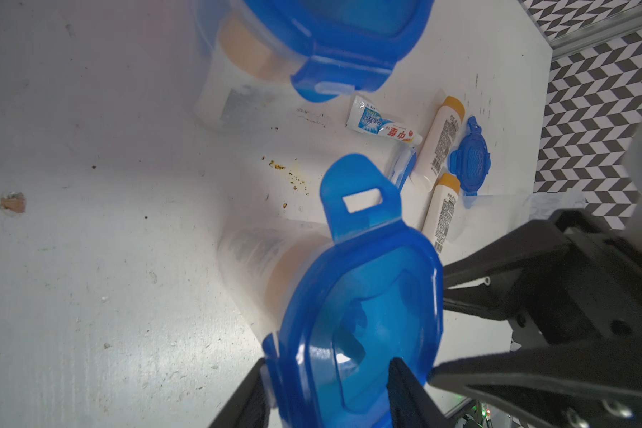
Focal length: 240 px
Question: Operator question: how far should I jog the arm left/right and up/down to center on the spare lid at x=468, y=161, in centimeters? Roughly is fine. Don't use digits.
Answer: Right twenty-three centimetres / up one centimetre

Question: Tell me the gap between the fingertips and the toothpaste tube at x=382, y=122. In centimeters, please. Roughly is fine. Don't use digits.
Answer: Twenty-four centimetres

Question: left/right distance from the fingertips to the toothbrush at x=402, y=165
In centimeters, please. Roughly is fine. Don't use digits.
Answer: Right ten centimetres

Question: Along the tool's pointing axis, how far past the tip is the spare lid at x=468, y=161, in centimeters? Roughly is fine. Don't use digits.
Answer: Thirty-one centimetres

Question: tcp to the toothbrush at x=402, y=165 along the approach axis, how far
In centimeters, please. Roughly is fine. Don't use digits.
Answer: Twenty-three centimetres

